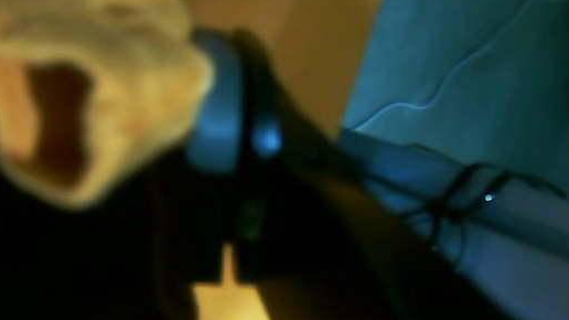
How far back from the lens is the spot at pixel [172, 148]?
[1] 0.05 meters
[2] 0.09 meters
[2] 0.09 meters
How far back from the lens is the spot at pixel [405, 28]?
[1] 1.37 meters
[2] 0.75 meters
[1] 1.37 meters
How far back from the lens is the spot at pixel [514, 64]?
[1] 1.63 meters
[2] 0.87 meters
[1] 1.63 meters
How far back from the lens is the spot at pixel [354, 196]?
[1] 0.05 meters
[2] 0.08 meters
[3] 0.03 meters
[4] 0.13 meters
[2] 0.08 meters
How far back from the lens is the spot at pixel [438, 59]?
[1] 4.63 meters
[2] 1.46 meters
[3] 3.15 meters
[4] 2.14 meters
[2] 1.46 meters
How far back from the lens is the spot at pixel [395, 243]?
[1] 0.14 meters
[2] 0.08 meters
[2] 0.08 meters
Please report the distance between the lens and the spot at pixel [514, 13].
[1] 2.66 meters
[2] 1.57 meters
[2] 1.57 meters
